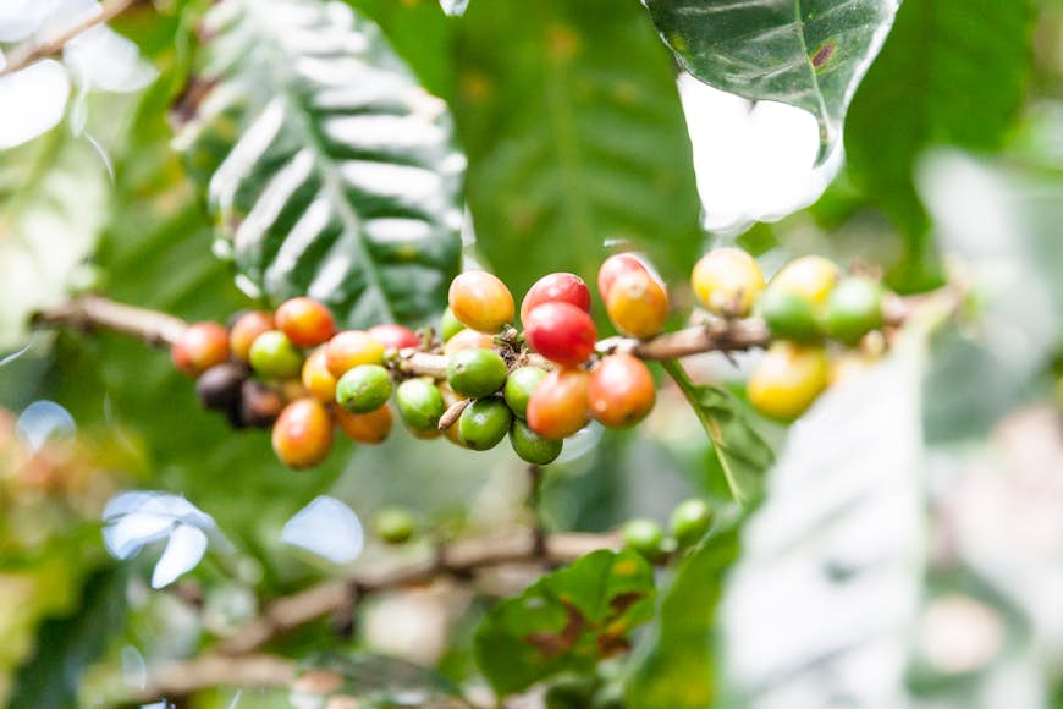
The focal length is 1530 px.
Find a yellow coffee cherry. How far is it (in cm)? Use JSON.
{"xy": [788, 380], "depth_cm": 27.9}
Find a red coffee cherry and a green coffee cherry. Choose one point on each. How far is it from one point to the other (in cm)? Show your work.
Red coffee cherry: at (561, 333), depth: about 28.3 cm
Green coffee cherry: at (853, 309), depth: about 26.7 cm
Gap in the image plane: about 5.1 cm
Depth gap = 28.3 - 26.7 = 1.6 cm
Distance = sqrt(gap in the image plane^2 + depth gap^2) = sqrt(5.1^2 + 1.6^2) = 5.3 cm
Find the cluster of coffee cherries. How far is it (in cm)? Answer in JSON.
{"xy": [797, 322], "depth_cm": 27.0}
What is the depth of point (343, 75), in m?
0.401
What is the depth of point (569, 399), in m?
0.285
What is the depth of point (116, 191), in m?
0.468
